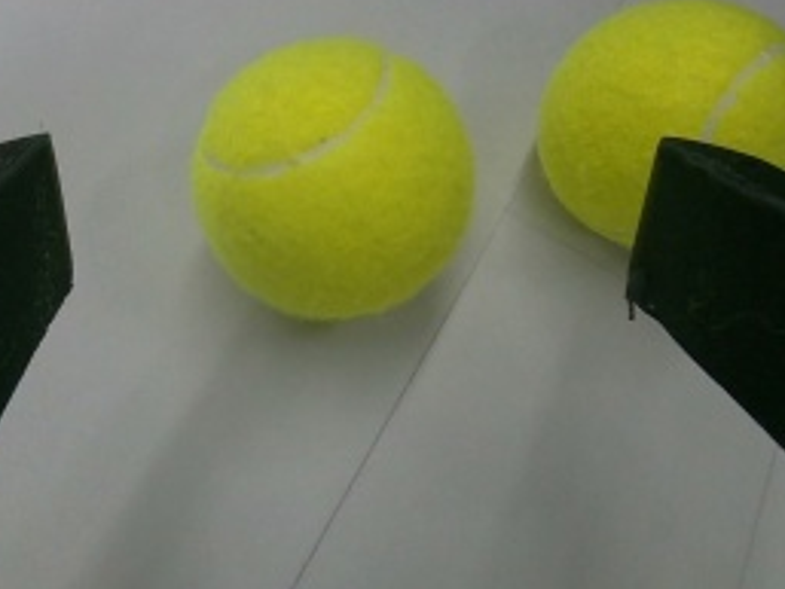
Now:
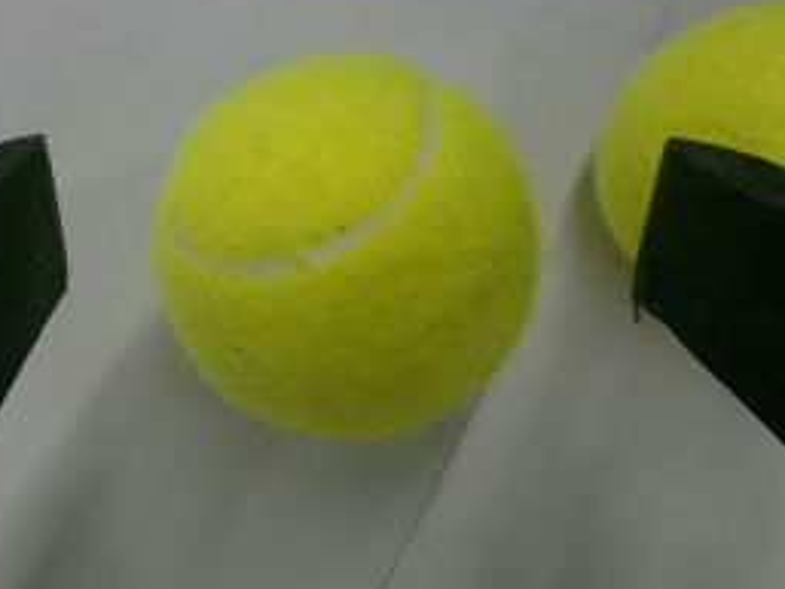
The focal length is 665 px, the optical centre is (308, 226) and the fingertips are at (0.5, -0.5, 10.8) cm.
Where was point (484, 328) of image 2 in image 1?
[425, 215]
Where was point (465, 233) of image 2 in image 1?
[408, 144]
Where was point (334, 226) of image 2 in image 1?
[317, 137]
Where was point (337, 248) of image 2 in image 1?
[319, 152]
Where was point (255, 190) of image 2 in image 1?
[264, 119]
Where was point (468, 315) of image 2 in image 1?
[412, 203]
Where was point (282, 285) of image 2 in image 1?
[282, 179]
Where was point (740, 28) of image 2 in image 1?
[627, 18]
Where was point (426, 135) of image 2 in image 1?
[381, 82]
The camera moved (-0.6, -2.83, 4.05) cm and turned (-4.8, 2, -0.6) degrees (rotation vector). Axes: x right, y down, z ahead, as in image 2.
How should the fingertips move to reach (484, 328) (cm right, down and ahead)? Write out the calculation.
In image 1: (425, 215)
Lens distortion: small
Corrected for the turn = (425, 215) rotated by (4.8, -2, 0.6) degrees = (402, 160)
Parallax in y = 160 − 328 = -168 px
Pixels from centre = 160 − 226 = -66 px
Depth = (focal length × move down − pixels from centre × move ahead) ÷ parallax = (665 × (-2.83) − (-66) × 4.05) ÷ (-168) = (-1881.95 − (-267.3)) ÷ (-168) = -1614.65 ÷ (-168) = 9.6 cm
Right of the camera = (x − centre x) × depth ÷ focal length = (484 − 308) × 9.6 ÷ 665 = 2.5 cm
Down from the camera = (y − centre y) × depth ÷ focal length = (328 − 226) × 9.6 ÷ 665 = 1.5 cm
Offset = (right, down, depth) − fingertips = (2.5, 1.5, 9.6) − (0.5, -0.5, 10.8) = (2.0, 2.0, -1.2) cm
Is that point where the fingertips would close? maybe
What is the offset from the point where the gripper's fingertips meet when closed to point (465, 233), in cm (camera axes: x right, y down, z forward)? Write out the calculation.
In image 1: (408, 144)
Lens distortion: small
Corrected for the turn = (408, 144) rotated by (4.8, -2, 0.6) degrees = (387, 88)
Parallax in y = 88 − 233 = -145 px
Pixels from centre = 88 − 226 = -138 px
Depth = (focal length × move down − pixels from centre × move ahead) ÷ parallax = (665 × (-2.83) − (-138) × 4.05) ÷ (-145) = (-1881.95 − (-558.9)) ÷ (-145) = -1323.05 ÷ (-145) = 9.1 cm
Right of the camera = (x − centre x) × depth ÷ focal length = (465 − 308) × 9.1 ÷ 665 = 2.1 cm
Down from the camera = (y − centre y) × depth ÷ focal length = (233 − 226) × 9.1 ÷ 665 = 0.1 cm
Offset = (right, down, depth) − fingertips = (2.1, 0.1, 9.1) − (0.5, -0.5, 10.8) = (1.6, 0.6, -1.7) cm
Is that point where the fingertips would close? yes
